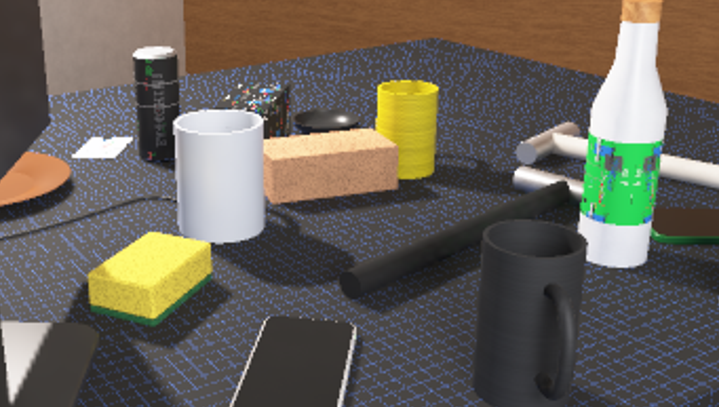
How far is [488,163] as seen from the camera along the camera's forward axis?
113.7cm

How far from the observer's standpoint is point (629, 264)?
0.874 m

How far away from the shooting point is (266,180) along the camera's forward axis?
1.005 metres

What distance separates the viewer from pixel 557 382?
1.976ft

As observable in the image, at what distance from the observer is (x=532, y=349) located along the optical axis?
0.629 metres

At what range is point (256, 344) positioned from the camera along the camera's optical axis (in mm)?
701

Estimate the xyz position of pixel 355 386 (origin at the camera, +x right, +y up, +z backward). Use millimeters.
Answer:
(-5, -130, -669)

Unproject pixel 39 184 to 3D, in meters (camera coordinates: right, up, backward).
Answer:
(-0.362, 0.021, -1.014)

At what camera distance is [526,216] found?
94.6cm

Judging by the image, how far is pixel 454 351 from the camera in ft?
2.369

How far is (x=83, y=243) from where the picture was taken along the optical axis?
0.883m

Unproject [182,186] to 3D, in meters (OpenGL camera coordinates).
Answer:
(-0.172, 0.016, -0.890)
